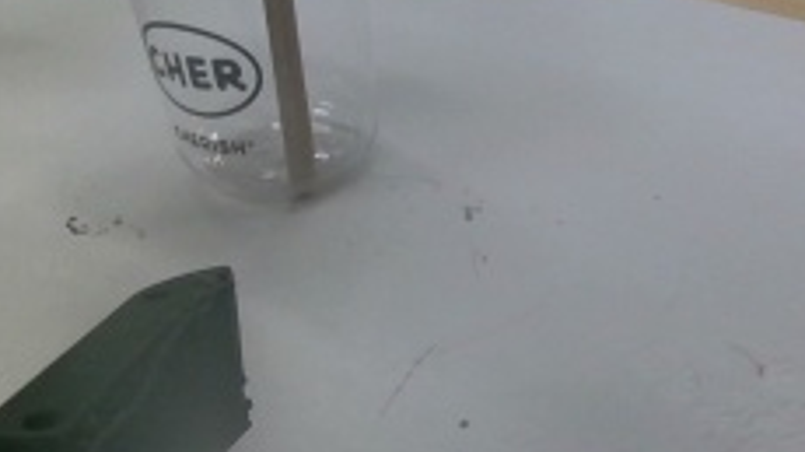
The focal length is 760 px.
> Of two statements, 'the printed logo is left of the centre' and 'the printed logo is right of the centre', which is false, the second or the first?
the second
> Would shoving the printed logo rightward bring it closer to the middle of the picture?
yes
